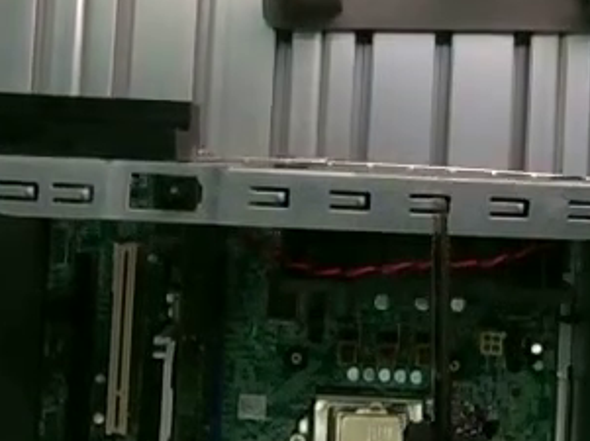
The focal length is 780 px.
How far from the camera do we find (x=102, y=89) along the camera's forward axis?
1.282ft

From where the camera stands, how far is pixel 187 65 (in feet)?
1.266

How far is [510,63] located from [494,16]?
0.025m

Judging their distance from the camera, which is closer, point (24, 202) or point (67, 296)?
point (24, 202)

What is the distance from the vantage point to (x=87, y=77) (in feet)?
1.283

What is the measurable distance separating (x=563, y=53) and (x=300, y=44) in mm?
131

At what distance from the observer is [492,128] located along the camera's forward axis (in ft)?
1.226

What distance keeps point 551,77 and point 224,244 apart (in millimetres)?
179

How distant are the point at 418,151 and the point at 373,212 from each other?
0.172 metres

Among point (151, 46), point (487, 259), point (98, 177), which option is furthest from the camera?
point (151, 46)

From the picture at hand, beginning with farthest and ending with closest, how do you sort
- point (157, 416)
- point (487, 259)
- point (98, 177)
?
point (487, 259) → point (157, 416) → point (98, 177)

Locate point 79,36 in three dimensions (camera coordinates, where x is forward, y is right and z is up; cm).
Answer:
(39.0, -10.5, 9.1)

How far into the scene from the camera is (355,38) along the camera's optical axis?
0.380m

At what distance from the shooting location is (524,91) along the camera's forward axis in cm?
37.3

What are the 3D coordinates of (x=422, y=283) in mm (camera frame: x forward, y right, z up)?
(367, 61, -29)

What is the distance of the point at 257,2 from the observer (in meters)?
0.381

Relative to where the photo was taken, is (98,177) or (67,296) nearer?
(98,177)

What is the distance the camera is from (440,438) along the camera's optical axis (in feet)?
0.487

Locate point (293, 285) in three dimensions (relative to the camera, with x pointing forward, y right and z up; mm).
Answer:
(374, 0, -30)

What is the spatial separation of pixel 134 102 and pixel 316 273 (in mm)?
147

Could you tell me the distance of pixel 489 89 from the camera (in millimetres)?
372

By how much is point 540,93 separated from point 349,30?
0.099 metres

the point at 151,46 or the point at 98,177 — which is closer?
the point at 98,177
